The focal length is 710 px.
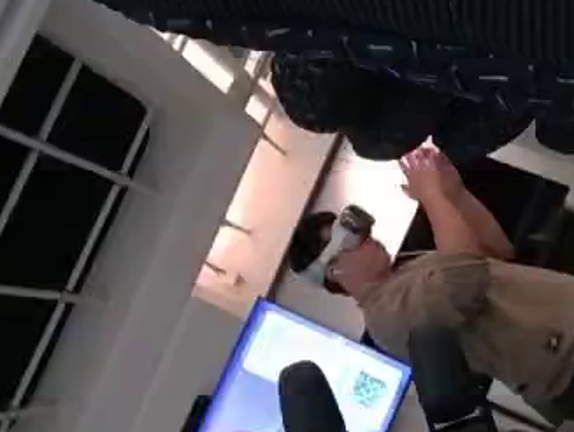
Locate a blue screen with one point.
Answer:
(272, 394)

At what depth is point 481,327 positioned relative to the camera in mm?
1180

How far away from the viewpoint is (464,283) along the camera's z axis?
1.179m

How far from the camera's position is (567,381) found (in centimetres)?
112.5

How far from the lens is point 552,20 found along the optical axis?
0.071 meters

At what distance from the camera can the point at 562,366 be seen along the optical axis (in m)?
1.117

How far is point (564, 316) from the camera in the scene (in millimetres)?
1127

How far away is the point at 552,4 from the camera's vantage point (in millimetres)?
70
